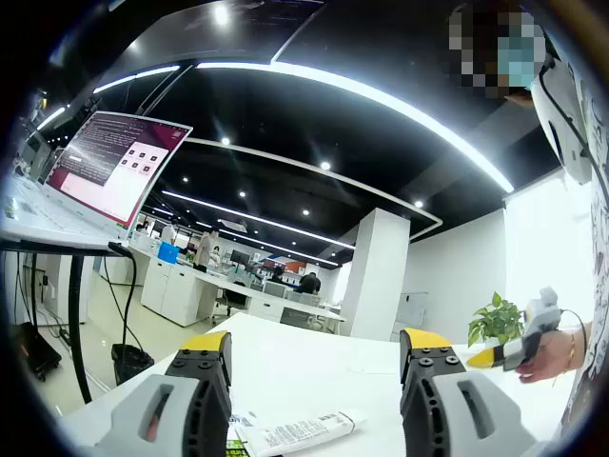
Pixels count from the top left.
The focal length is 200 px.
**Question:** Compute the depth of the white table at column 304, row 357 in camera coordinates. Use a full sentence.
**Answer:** The white table at column 304, row 357 sits 29.4 centimeters from the camera.

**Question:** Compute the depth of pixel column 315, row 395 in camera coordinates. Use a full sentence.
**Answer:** Pixel column 315, row 395 sits 19.4 centimeters from the camera.

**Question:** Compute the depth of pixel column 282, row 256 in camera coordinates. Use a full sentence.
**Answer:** Pixel column 282, row 256 sits 275.9 centimeters from the camera.

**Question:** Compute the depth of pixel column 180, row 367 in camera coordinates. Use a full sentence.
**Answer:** Pixel column 180, row 367 sits 6.0 centimeters from the camera.

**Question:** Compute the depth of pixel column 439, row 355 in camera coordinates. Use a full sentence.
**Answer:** Pixel column 439, row 355 sits 7.2 centimeters from the camera.

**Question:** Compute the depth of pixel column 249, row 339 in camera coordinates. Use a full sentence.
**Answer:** Pixel column 249, row 339 sits 32.2 centimeters from the camera.

